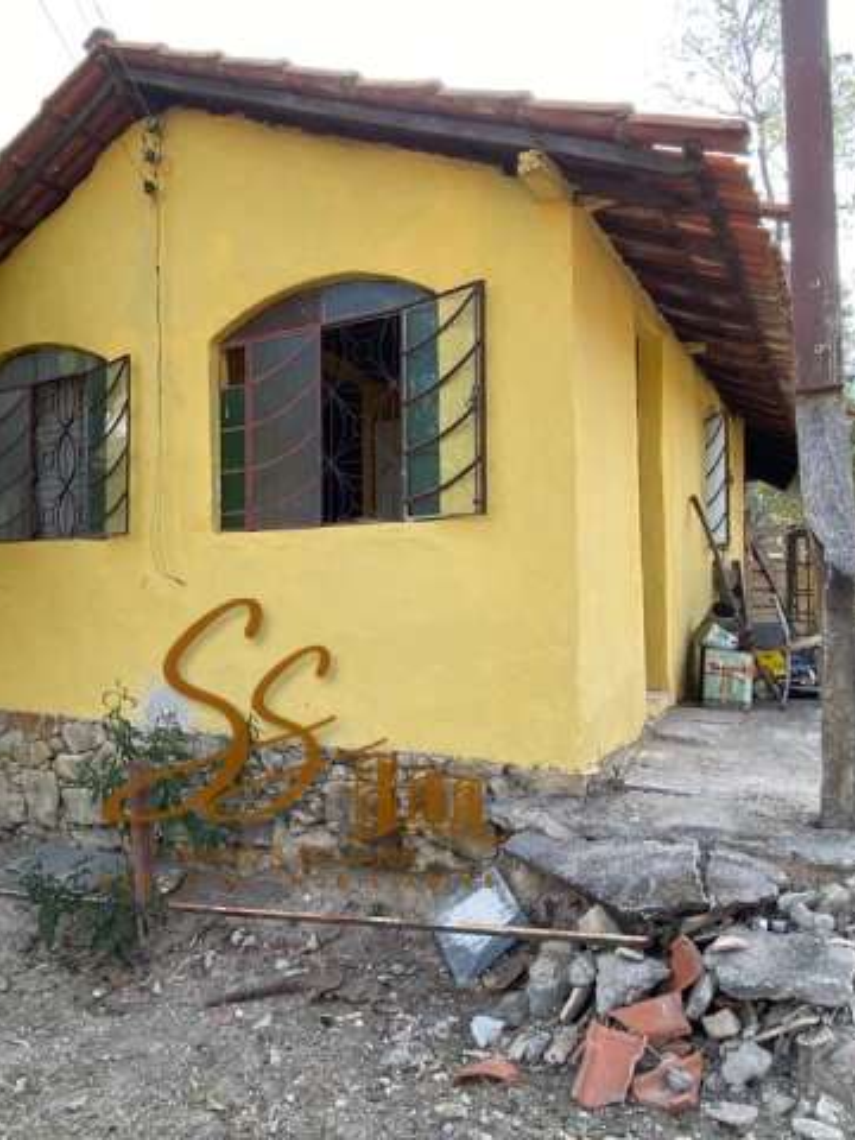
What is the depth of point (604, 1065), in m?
2.992
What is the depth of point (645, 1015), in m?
3.072
